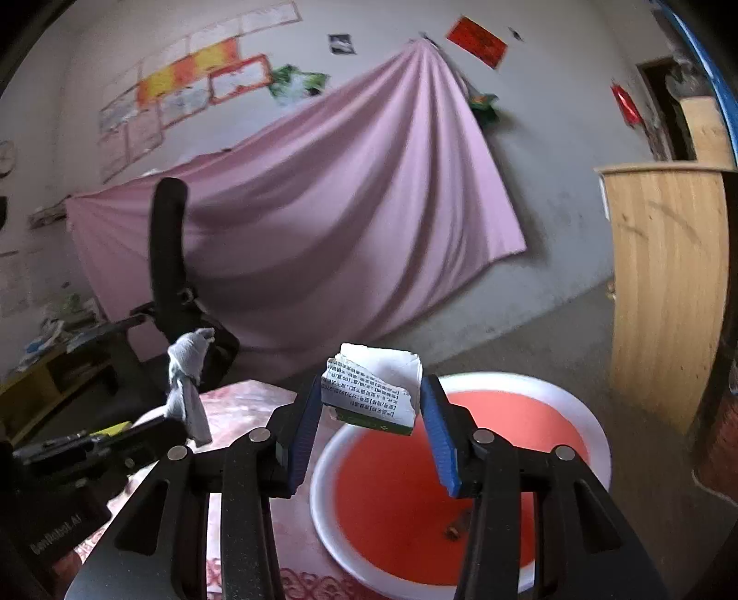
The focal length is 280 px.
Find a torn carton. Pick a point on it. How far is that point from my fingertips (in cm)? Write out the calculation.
Where the fingertips would meet: at (367, 386), depth ~ 12.9 cm
Torn carton: at (370, 388), depth ~ 10.9 cm
Ahead = object depth - fingertip depth = 10.9 - 12.9 = -2.0 cm
Right of the fingertips ~ 0.1 cm
Down from the fingertips ~ -0.5 cm
Total distance = sqrt(ahead**2 + right**2 + down**2) = sqrt((-2.0)**2 + 0.1**2 + (-0.5)**2) = 2.1 cm
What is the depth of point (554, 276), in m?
1.289
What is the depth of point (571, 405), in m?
0.224
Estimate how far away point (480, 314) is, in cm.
125.2
